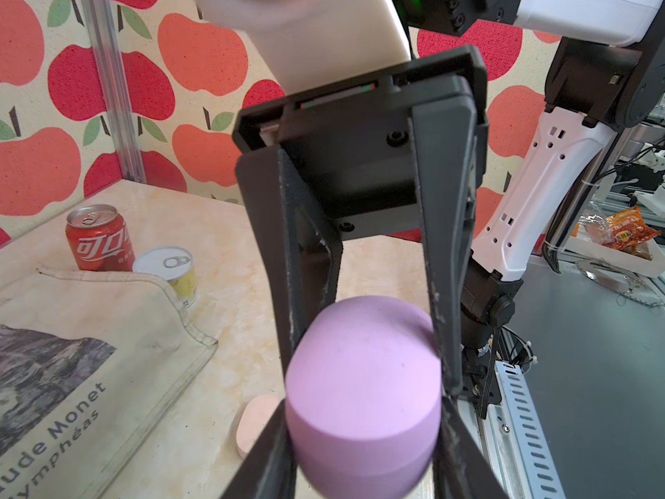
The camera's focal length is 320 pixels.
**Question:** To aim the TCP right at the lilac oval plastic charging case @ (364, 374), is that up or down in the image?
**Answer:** Up

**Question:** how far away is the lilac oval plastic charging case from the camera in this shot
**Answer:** 8.1 centimetres

